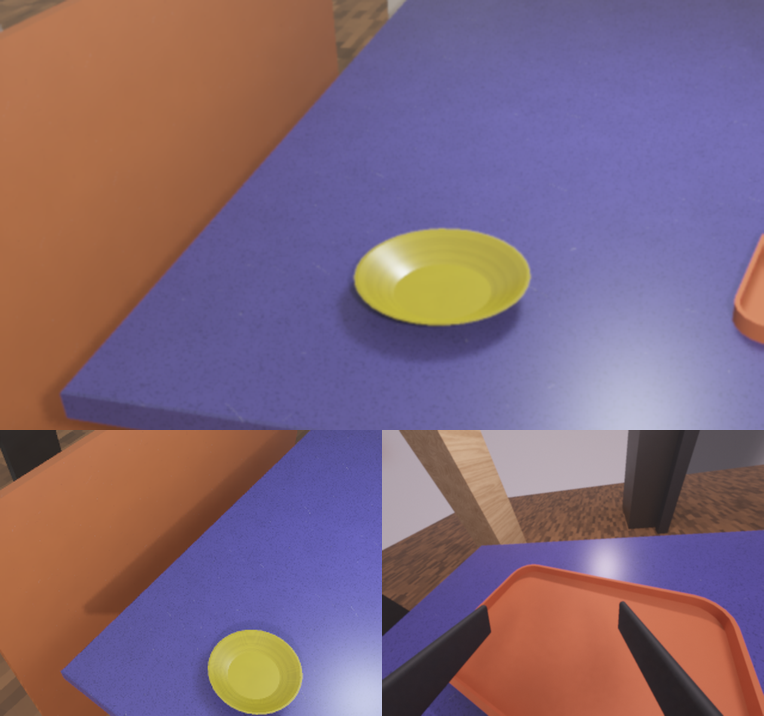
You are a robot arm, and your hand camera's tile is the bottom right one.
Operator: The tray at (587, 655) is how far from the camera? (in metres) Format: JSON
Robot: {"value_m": 0.151}
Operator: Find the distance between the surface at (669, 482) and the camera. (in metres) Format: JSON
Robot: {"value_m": 1.468}
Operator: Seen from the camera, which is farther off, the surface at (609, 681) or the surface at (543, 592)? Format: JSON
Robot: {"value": "surface at (543, 592)"}
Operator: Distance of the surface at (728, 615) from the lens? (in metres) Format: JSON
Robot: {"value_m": 0.147}
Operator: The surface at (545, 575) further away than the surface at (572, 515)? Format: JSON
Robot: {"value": false}
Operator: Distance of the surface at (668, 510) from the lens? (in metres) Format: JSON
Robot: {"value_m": 1.604}
